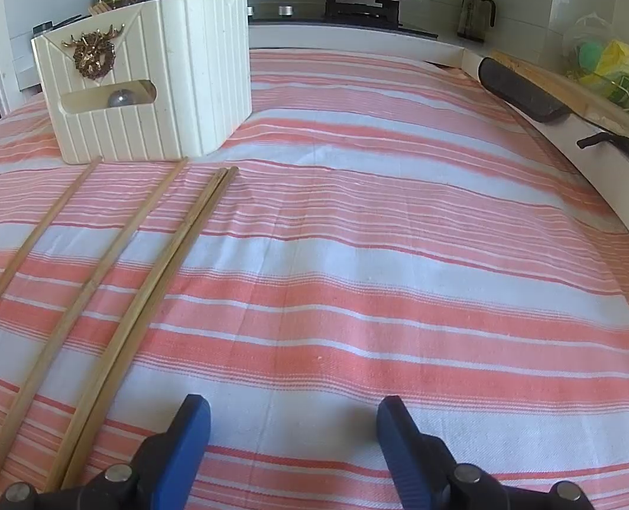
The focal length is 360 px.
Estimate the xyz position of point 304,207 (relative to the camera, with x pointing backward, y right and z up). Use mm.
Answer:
(-207, -5, 27)

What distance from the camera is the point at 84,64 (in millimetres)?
196

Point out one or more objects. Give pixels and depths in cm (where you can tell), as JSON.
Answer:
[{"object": "white ribbed utensil box", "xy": [155, 88], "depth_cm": 21.2}, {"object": "cutting board", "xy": [575, 88]}, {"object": "pink striped tablecloth", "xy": [386, 276], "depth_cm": 16.7}]

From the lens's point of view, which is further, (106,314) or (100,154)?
(100,154)

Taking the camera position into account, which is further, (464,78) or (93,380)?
(464,78)

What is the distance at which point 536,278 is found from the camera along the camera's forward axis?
17.5 cm

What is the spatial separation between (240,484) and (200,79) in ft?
0.772

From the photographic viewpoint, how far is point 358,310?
15.0 centimetres

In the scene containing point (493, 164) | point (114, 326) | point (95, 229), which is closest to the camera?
point (114, 326)

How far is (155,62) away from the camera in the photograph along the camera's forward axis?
0.199 metres

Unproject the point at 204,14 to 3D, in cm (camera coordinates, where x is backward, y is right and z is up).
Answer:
(-19.4, -6.8, 16.3)

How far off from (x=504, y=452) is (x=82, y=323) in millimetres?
182

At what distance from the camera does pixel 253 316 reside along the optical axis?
14.7cm

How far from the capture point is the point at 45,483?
81mm

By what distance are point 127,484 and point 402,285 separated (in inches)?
5.36

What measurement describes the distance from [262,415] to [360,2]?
955mm

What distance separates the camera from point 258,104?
342 millimetres

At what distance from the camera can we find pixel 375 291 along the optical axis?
15.9cm
